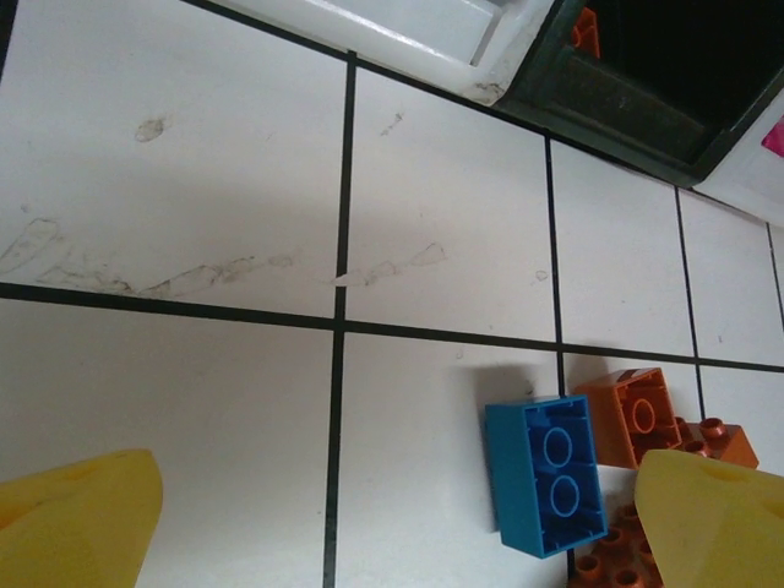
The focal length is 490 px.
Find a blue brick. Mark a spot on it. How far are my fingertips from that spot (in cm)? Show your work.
Where the fingertips would meet: at (396, 473), depth ≈ 9.4 cm
Blue brick: at (546, 475), depth ≈ 16.3 cm
Forward = object depth − fingertip depth = 16.3 − 9.4 = 6.9 cm
Right of the fingertips ≈ 5.2 cm
Down from the fingertips ≈ 2.6 cm
Straight-line distance = √(forward² + right² + down²) = √(6.9² + 5.2² + 2.6²) = 9.0 cm
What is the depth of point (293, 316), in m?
0.151
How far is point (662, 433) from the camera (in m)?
0.194
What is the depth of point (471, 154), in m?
0.200
